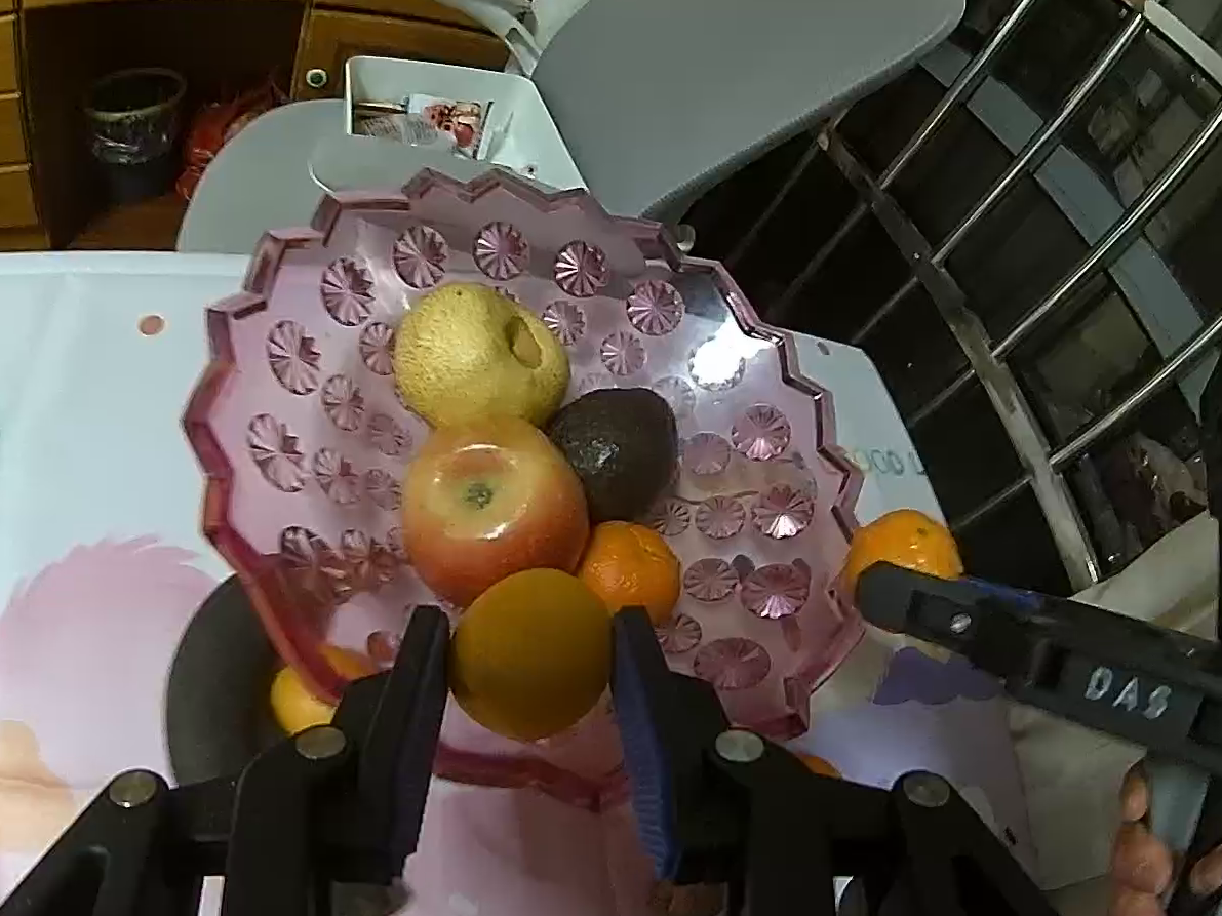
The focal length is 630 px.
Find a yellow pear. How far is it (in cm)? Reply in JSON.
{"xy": [478, 358], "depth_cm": 22.9}
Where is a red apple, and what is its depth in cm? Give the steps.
Pixel: (494, 507)
Edges: (401, 536), (575, 475)
Span in the image = √((575 − 401)² + (536 − 475)²) = 184 px
Actual span ≈ 6.2 cm
Depth = focal length × actual span ÷ span in the image = 630 × 6.2 ÷ 184 = 21.2 cm
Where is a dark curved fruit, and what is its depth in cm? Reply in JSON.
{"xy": [620, 449], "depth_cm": 24.5}
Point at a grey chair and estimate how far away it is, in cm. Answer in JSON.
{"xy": [730, 20], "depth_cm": 45.8}
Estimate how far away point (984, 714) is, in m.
0.32
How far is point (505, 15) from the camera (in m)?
0.69
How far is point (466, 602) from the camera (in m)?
0.21
